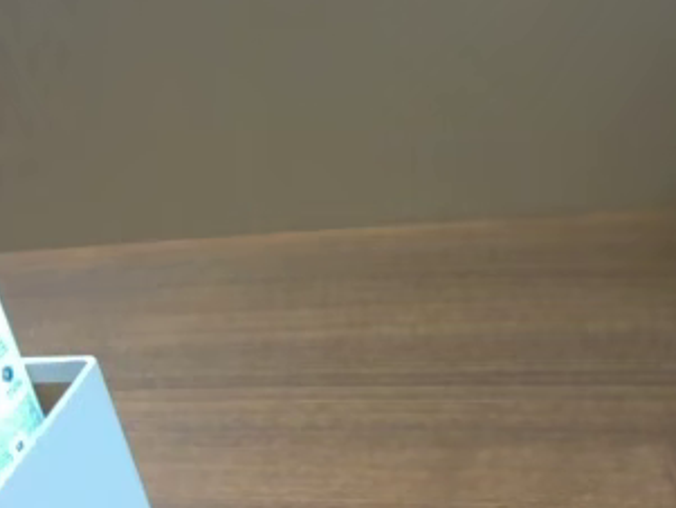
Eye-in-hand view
For this image, is the camera closer to the point at [14, 381] or not, when compared with the point at [248, 367]? Reply YES or NO.
YES
How far back from the lens is the point at [439, 410], in mm?
403 mm
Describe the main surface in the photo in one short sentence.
It is a brown surface with a horizontal wood grain.
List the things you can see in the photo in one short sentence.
There is a pale box-like container with a printed item in it, a brown wood-grain surface and a plain grey-brown area behind it.
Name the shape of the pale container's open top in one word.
Rectangular
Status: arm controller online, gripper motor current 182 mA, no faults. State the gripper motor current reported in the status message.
182 mA
